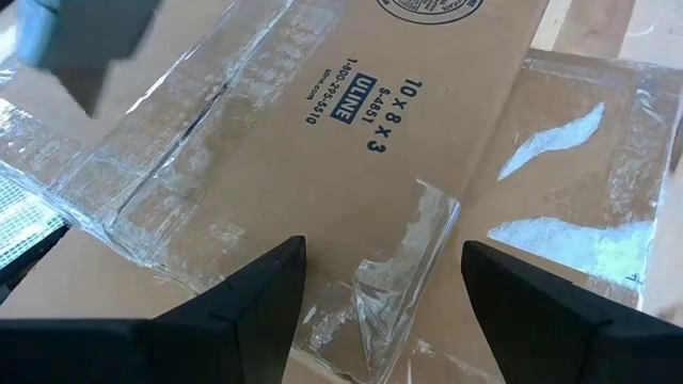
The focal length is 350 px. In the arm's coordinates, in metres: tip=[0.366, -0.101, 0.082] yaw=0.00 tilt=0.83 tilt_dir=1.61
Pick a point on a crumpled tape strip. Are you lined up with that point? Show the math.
Crumpled tape strip: pixel (411, 245)
Where the gripper would land if lowered vertically: (376, 256)
Gap right in the image: about 0.012 m
Gap up in the image: about 0.003 m
Image right, in the arm's axes = (cos(yaw), sin(yaw)) = (cos(0.00), sin(0.00)) = (1.000, 0.000)
Image up, in the arm's axes = (-sin(yaw), cos(yaw)) = (0.000, 1.000)
Move = gap right * image right + gap up * image up = 0.012 * (1.000, 0.000) + 0.003 * (0.000, 1.000) = (0.012, 0.003) m
Goal = tip + move = (0.366, -0.101) + (0.012, 0.003) = (0.378, -0.098) m
Length of the move = sqrt(0.012^2 + 0.003^2) = 0.012 m
Lined up (within 0.02 m)? 0.012 < 0.02, so yes
